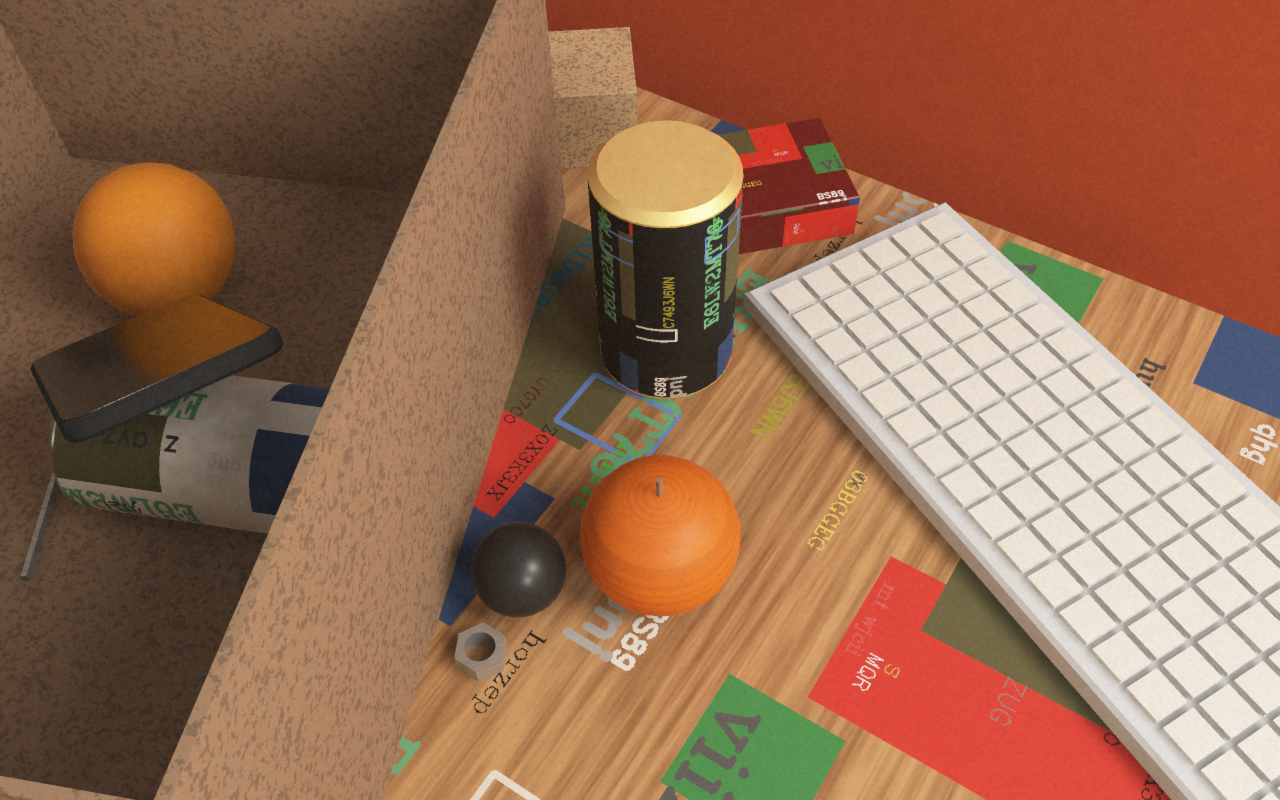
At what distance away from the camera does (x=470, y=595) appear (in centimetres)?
50.6

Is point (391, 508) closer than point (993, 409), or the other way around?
point (391, 508)

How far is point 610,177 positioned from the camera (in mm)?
487

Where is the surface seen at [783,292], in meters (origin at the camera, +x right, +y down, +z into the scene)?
(0.072, -0.054, 0.588)

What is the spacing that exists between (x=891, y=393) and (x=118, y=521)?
14.16 inches

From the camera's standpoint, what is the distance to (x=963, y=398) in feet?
1.786

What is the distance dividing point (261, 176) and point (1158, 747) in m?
0.539

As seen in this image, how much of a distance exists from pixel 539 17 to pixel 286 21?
0.135 metres

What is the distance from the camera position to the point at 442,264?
443 millimetres

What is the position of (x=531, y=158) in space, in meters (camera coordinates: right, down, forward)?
(-0.052, -0.116, 0.561)

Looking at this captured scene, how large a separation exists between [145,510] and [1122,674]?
1.336 feet

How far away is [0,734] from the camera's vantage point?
0.468m

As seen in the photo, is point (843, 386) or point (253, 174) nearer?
point (843, 386)

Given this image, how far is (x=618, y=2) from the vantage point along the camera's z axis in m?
1.053

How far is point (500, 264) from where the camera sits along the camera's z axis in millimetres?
528

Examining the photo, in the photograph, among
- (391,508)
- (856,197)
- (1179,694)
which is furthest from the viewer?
(856,197)

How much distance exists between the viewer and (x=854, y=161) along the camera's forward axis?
102.6 cm

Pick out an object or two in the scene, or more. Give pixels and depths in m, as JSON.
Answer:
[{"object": "can", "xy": [665, 255], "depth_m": 0.487}, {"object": "box", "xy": [792, 186], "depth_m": 0.620}]
